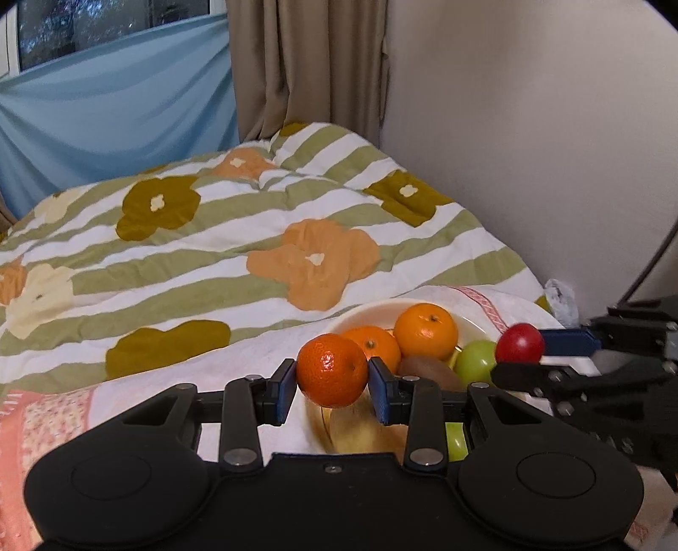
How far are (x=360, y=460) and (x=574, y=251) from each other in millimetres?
928

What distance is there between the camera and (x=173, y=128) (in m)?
1.06

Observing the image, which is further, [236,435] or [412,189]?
[412,189]

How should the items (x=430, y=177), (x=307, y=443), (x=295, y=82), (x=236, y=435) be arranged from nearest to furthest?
(x=236, y=435) < (x=307, y=443) < (x=295, y=82) < (x=430, y=177)

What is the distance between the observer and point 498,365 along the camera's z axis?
0.17 meters

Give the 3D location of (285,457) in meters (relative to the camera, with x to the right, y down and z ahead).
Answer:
(-0.011, 0.036, 0.063)

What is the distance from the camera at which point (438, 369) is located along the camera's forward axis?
23.2cm

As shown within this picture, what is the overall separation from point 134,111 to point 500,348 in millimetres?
1409

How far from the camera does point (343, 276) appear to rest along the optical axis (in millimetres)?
636

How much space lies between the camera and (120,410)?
23.9cm

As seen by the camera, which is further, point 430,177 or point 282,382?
point 430,177

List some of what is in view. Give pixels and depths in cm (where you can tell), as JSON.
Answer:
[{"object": "brown kiwi", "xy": [430, 372]}, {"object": "glossy mandarin", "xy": [331, 370], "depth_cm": 13.6}, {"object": "bed", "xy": [212, 237], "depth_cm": 68.0}]

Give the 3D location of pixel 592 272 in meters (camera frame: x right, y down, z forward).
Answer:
(0.708, -0.063, 0.651)

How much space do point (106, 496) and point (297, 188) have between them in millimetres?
804

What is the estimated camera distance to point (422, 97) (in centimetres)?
99.2

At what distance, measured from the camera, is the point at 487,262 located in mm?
633

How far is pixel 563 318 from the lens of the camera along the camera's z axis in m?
0.72

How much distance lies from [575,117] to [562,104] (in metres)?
0.05
